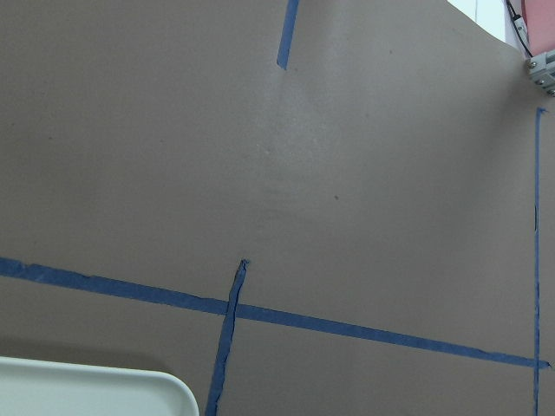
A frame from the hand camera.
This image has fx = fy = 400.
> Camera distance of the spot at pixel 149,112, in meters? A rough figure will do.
Estimated at 0.28 meters.
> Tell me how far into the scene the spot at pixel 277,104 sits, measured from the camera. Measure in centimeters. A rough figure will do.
The spot at pixel 277,104 sits about 34 centimeters away.
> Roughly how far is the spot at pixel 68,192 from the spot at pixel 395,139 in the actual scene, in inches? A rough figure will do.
About 12 inches apart.
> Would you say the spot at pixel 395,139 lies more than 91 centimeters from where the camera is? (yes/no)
no
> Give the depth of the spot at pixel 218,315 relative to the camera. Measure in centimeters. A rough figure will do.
29 centimeters from the camera.
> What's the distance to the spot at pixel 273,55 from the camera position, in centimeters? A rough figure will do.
Roughly 34 centimeters from the viewpoint.
